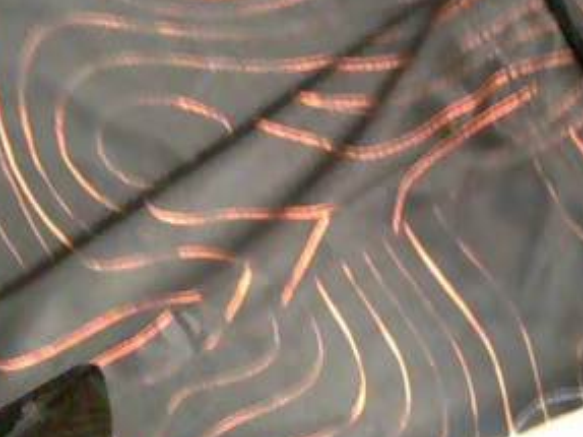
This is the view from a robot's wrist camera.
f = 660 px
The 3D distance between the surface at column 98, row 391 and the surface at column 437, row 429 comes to 0.16 m.
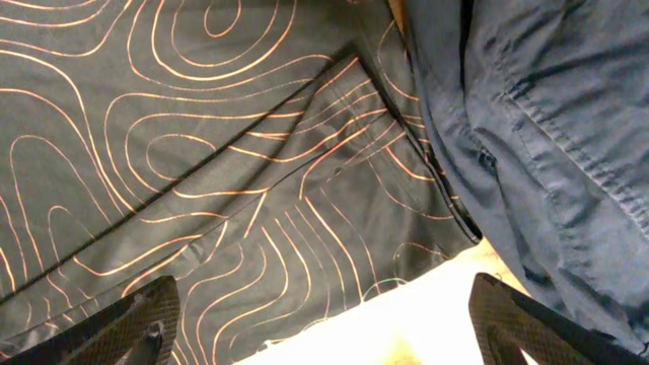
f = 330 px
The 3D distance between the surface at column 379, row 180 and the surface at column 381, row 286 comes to 0.08 m.
